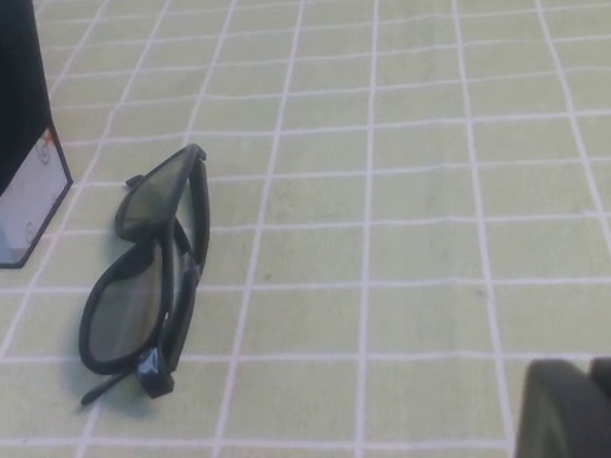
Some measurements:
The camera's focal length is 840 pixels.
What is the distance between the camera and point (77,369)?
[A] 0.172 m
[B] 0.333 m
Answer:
B
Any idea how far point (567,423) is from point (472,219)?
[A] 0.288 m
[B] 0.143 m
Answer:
A
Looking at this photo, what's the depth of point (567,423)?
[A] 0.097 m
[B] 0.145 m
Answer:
A
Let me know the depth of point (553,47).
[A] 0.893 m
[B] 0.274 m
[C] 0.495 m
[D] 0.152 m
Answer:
C
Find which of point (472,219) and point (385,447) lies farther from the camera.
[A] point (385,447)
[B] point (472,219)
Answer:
B
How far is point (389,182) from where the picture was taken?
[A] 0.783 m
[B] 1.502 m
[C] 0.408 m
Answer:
C
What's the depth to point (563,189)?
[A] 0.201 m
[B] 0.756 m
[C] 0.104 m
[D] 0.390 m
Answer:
D
